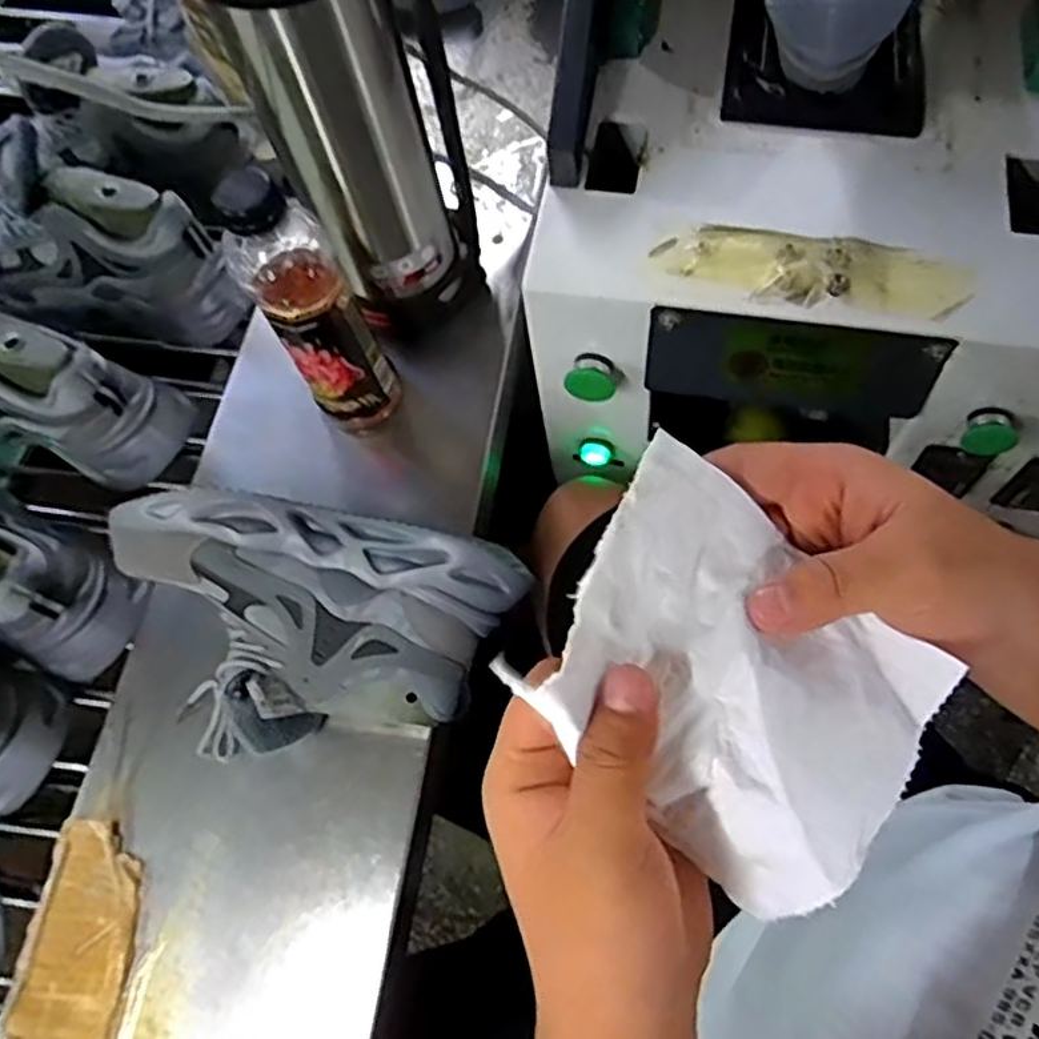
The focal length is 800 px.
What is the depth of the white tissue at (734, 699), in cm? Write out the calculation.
Opposite edges: (583, 574), (889, 819)
Real size across the line of sight ≈ 12.6 cm
Size in pixels = √((889 − 583)² + (819 − 574)²) = 392 px
Distance from the camera = focal length × real size / size in pixels = 800 × 12.6 / 392 = 25.7 cm
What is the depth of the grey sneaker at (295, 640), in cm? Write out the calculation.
Opposite edges: (116, 566), (526, 568)
Real size across the line of sight ≈ 28.3 cm
Size in pixels = √((526 − 116)² + (568 − 566)²) = 410 px
Distance from the camera = focal length × real size / size in pixels = 800 × 28.3 / 410 = 55.2 cm
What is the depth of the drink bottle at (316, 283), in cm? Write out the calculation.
Opposite edges: (227, 178), (387, 419)
Real size across the line of sight ≈ 21.3 cm
Size in pixels = √((387 − 227)² + (419 − 178)²) = 289 px
Distance from the camera = focal length × real size / size in pixels = 800 × 21.3 / 289 = 59.0 cm
